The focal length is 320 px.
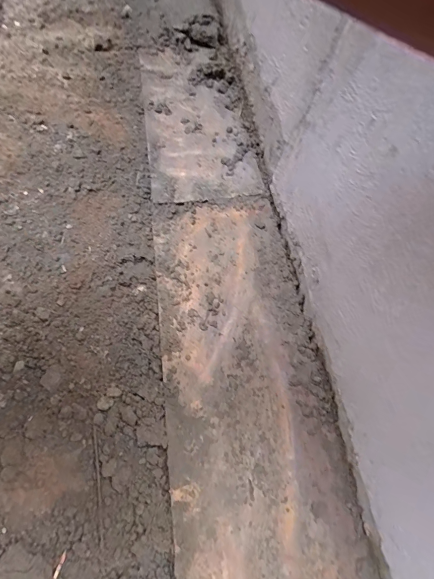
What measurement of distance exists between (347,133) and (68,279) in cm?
50.2

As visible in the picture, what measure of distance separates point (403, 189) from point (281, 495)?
0.415m

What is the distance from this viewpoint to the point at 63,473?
46.7cm

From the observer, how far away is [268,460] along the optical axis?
46.6 cm

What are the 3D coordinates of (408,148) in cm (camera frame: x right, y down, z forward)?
(17.4, -12.8, 29.6)

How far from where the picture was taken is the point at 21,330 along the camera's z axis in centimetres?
54.4

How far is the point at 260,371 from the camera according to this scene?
1.708 ft

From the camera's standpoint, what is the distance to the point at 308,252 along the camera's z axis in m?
0.514

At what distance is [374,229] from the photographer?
35.7cm

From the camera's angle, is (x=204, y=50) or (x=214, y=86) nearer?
(x=214, y=86)

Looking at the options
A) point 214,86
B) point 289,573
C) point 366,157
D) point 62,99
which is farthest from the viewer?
point 214,86

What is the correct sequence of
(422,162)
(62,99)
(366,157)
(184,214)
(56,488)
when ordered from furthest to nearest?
(62,99), (184,214), (56,488), (366,157), (422,162)

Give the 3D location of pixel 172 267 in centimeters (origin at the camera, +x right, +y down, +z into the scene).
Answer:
(-8.3, -4.1, 60.4)

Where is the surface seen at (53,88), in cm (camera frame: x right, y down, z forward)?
(-42.4, -51.9, 84.1)

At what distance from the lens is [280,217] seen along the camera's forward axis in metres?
0.647

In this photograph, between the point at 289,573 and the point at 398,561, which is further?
the point at 289,573

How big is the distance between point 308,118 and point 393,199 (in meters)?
0.239

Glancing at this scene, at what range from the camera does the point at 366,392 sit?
391mm

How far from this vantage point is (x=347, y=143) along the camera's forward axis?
39.1 cm

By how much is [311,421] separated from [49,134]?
80.3cm

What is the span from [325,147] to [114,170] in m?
0.480

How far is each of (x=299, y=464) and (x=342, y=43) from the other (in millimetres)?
555

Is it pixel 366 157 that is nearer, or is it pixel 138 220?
pixel 366 157
